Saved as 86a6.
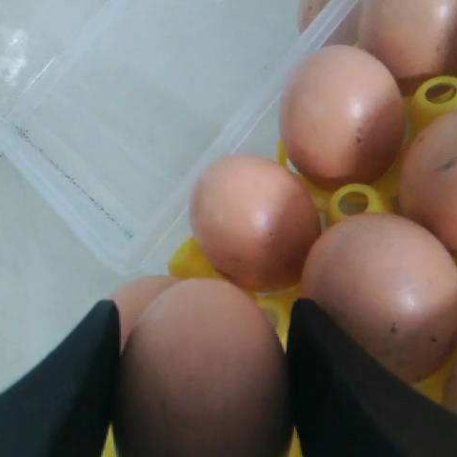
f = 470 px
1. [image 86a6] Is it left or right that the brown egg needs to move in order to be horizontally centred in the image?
Left
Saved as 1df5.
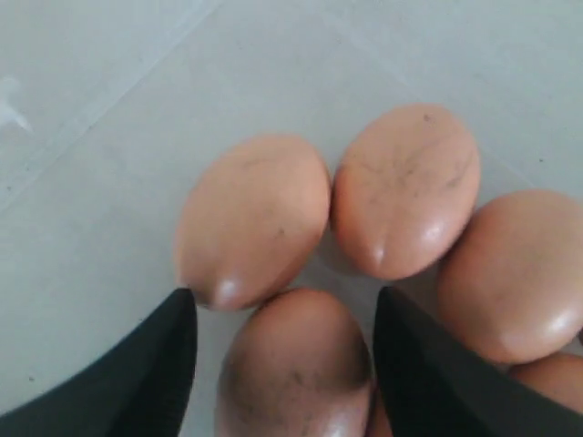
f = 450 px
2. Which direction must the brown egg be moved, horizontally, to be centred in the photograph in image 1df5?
Left
